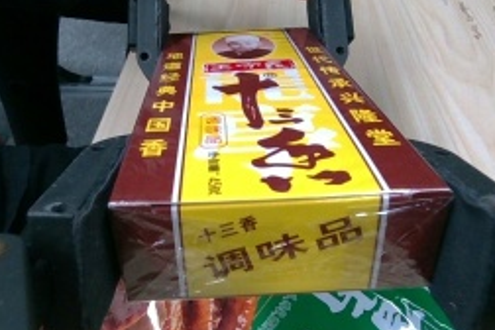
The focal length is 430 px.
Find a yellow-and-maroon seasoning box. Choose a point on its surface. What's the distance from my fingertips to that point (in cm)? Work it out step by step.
Where the fingertips would meet: at (255, 166), depth ≈ 11.2 cm
Yellow-and-maroon seasoning box: at (281, 197), depth ≈ 7.3 cm
Ahead = object depth - fingertip depth = 7.3 - 11.2 = -3.9 cm
Right of the fingertips ≈ 0.1 cm
Down from the fingertips ≈ 0.2 cm
Total distance = sqrt(ahead^2 + right^2 + down^2) = sqrt((-3.9)^2 + 0.1^2 + 0.2^2) = 3.9 cm
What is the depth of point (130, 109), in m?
0.292
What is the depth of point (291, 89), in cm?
11.3
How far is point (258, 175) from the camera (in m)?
0.078
